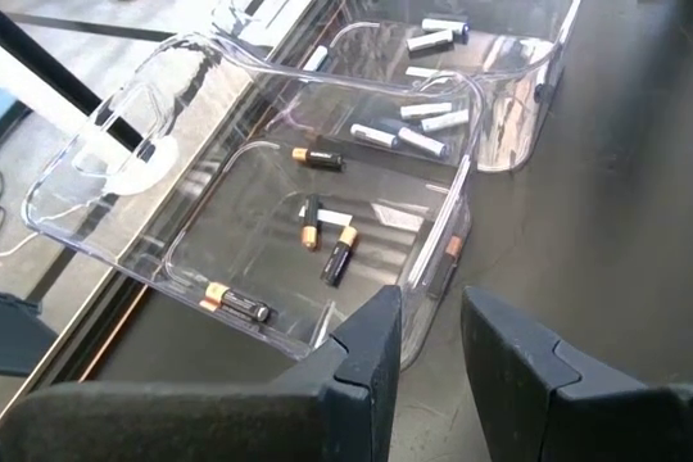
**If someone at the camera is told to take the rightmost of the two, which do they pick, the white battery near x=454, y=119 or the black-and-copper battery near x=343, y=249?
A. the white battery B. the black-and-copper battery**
A

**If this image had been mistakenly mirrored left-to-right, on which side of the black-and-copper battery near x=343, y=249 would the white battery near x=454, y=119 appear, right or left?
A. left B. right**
A

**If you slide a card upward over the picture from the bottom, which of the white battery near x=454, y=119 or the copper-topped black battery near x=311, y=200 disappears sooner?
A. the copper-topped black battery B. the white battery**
A

